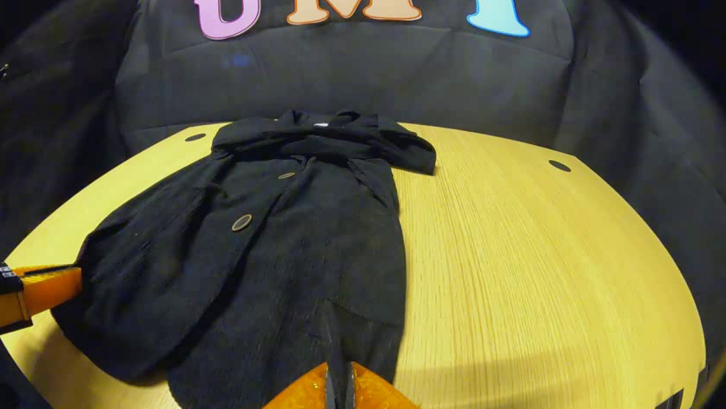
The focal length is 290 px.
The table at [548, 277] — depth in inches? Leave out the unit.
8.3

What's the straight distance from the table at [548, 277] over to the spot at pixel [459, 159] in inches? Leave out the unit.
11.5

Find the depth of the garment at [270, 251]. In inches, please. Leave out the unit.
8.5

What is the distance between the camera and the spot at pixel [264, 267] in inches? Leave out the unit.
7.9

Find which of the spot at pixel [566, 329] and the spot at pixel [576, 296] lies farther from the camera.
spot at pixel [576, 296]

